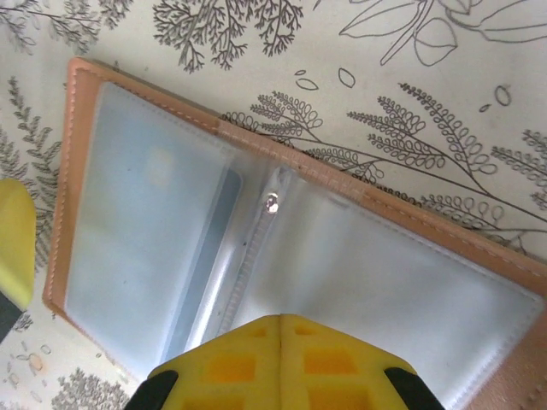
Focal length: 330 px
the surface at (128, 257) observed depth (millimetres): 113
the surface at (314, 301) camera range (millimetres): 97
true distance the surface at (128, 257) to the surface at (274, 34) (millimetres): 84
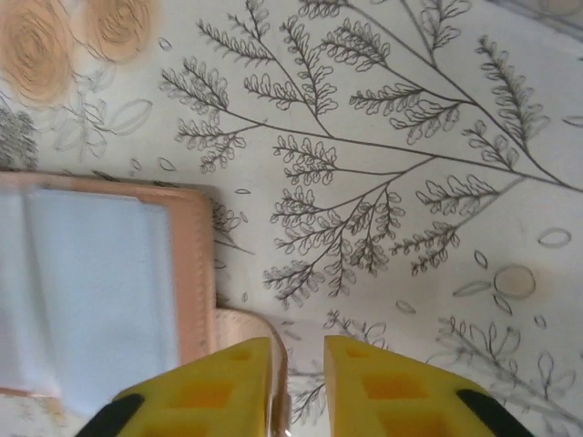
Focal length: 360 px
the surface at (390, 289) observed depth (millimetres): 100
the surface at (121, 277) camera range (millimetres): 124
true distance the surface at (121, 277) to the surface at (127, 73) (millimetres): 69
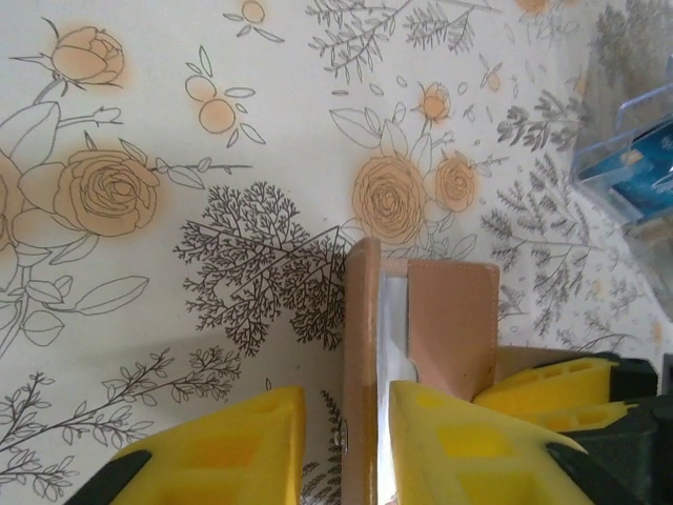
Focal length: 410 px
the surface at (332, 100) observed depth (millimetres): 164
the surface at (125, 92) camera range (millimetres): 125
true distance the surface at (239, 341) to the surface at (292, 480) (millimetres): 70
